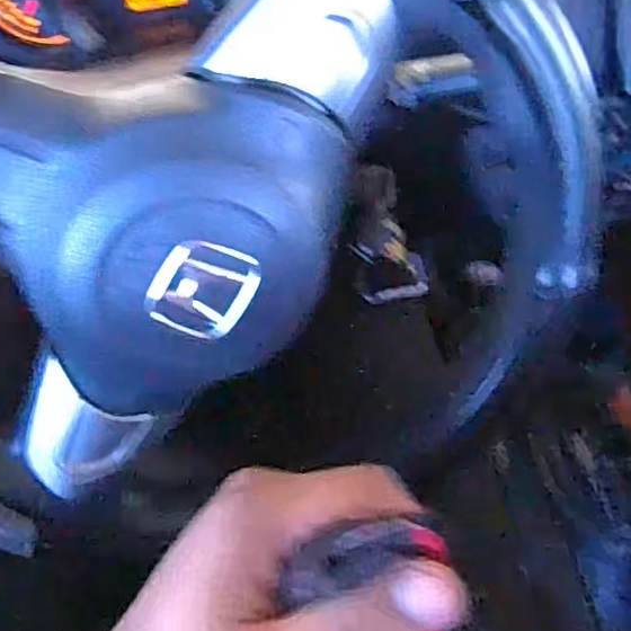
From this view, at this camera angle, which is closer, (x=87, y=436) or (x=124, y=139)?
(x=124, y=139)

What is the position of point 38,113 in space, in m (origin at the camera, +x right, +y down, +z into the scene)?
(-0.116, -0.085, 0.259)

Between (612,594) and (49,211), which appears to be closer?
(49,211)

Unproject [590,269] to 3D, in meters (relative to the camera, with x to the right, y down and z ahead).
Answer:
(0.129, -0.024, 0.327)

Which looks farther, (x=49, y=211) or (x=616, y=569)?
(x=616, y=569)

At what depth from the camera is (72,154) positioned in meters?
0.267

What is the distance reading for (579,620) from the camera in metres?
0.614

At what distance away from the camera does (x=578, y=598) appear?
62.0cm

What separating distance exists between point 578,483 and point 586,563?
0.064m

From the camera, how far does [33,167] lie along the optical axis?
0.265 metres

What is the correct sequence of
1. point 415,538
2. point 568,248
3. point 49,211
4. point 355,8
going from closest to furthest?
1. point 415,538
2. point 355,8
3. point 49,211
4. point 568,248

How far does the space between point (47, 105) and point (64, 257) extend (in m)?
0.066

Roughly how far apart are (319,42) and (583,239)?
155 mm

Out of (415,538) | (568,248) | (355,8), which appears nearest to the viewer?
(415,538)

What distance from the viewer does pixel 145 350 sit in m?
0.323

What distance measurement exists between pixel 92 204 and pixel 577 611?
54.4 cm

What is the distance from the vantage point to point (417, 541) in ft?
0.702

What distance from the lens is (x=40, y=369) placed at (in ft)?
1.108

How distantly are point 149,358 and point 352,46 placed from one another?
0.177 m

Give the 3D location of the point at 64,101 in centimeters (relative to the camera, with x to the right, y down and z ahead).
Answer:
(-10.6, -9.0, 26.2)

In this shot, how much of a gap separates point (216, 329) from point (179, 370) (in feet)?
0.141

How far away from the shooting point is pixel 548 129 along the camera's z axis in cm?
27.9

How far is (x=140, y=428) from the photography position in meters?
0.360
